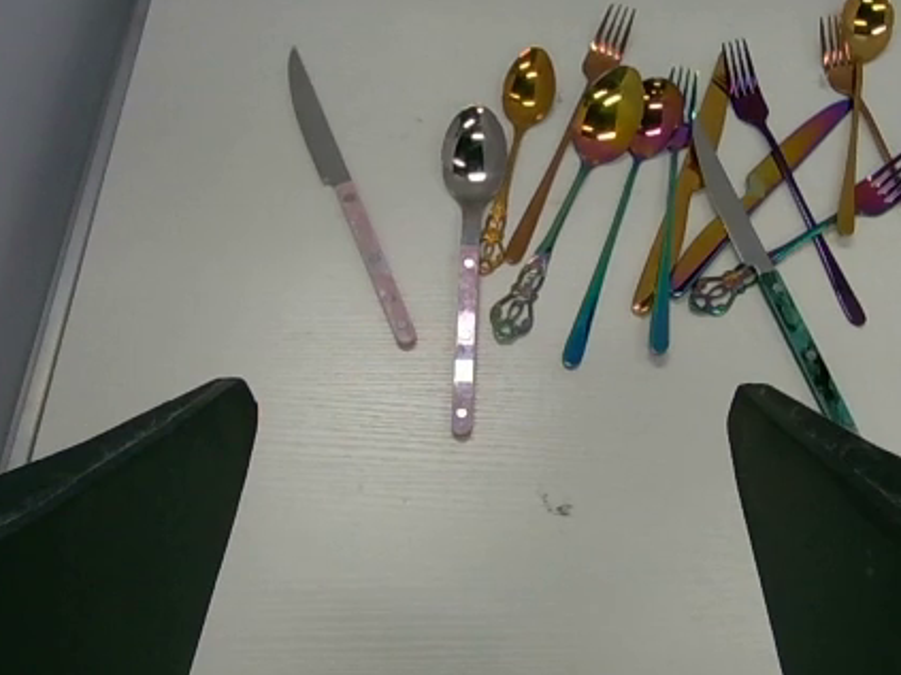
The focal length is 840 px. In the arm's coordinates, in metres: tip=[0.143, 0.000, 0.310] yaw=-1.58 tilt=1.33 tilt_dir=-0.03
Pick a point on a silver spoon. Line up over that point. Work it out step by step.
Silver spoon: pixel (476, 141)
Spot straight below the gripper: (473, 595)
Error right in the picture ~ -0.007 m
Error up in the picture ~ 0.261 m
Picture right, in the arm's axes = (cos(yaw), sin(yaw)) = (cos(-1.58), sin(-1.58)) = (-0.009, -1.000)
Picture up, in the arm's axes = (-sin(yaw), cos(yaw)) = (1.000, -0.009)
Move = error right * picture right + error up * picture up = -0.007 * (-0.009, -1.000) + 0.261 * (1.000, -0.009) = (0.261, 0.005) m
Goal = tip + move = (0.143, 0.000) + (0.261, 0.005) = (0.404, 0.005) m
Length of the move = sqrt(0.261**2 + 0.005**2) = 0.261 m
Lined up before moving (within 0.02 m)? 0.261 >= 0.02, so no
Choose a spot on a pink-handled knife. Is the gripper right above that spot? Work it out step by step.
Pink-handled knife: pixel (309, 113)
Spot straight below the gripper: (473, 595)
Error right in the picture ~ -0.116 m
Error up in the picture ~ 0.296 m
Picture right, in the arm's axes = (cos(yaw), sin(yaw)) = (cos(-1.58), sin(-1.58)) = (-0.009, -1.000)
Picture up, in the arm's axes = (-sin(yaw), cos(yaw)) = (1.000, -0.009)
Move = error right * picture right + error up * picture up = -0.116 * (-0.009, -1.000) + 0.296 * (1.000, -0.009) = (0.297, 0.113) m
Goal = tip + move = (0.143, 0.000) + (0.297, 0.113) = (0.440, 0.113) m
Length of the move = sqrt(0.297**2 + 0.113**2) = 0.318 m
Lined up (within 0.02 m)? 0.318 >= 0.02, so no
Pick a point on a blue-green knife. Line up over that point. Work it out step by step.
Blue-green knife: pixel (723, 194)
Spot straight below the gripper: (473, 595)
Error right in the picture ~ 0.151 m
Error up in the picture ~ 0.243 m
Picture right, in the arm's axes = (cos(yaw), sin(yaw)) = (cos(-1.58), sin(-1.58)) = (-0.009, -1.000)
Picture up, in the arm's axes = (-sin(yaw), cos(yaw)) = (1.000, -0.009)
Move = error right * picture right + error up * picture up = 0.151 * (-0.009, -1.000) + 0.243 * (1.000, -0.009) = (0.242, -0.153) m
Goal = tip + move = (0.143, 0.000) + (0.242, -0.153) = (0.385, -0.153) m
Length of the move = sqrt(0.242**2 + (-0.153)**2) = 0.286 m
Lined up before moving (within 0.02 m)? 0.286 >= 0.02, so no
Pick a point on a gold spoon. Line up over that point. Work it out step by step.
Gold spoon: pixel (527, 88)
Spot straight below the gripper: (473, 595)
Error right in the picture ~ 0.025 m
Error up in the picture ~ 0.311 m
Picture right, in the arm's axes = (cos(yaw), sin(yaw)) = (cos(-1.58), sin(-1.58)) = (-0.009, -1.000)
Picture up, in the arm's axes = (-sin(yaw), cos(yaw)) = (1.000, -0.009)
Move = error right * picture right + error up * picture up = 0.025 * (-0.009, -1.000) + 0.311 * (1.000, -0.009) = (0.311, -0.028) m
Goal = tip + move = (0.143, 0.000) + (0.311, -0.028) = (0.454, -0.028) m
Length of the move = sqrt(0.311**2 + (-0.028)**2) = 0.312 m
Lined up before moving (within 0.02 m)? 0.312 >= 0.02, so no
